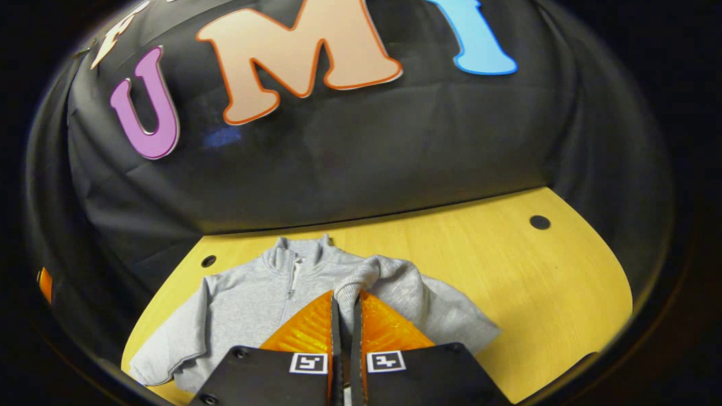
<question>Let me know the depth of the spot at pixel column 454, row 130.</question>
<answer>About 16.1 inches</answer>
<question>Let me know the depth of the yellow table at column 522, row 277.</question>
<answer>About 11.4 inches</answer>
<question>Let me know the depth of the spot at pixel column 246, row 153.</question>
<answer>About 16.9 inches</answer>
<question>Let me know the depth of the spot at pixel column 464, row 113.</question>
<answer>About 15.3 inches</answer>
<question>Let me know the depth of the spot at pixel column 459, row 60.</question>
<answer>About 12.9 inches</answer>
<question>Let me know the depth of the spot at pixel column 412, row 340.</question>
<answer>About 3.2 inches</answer>
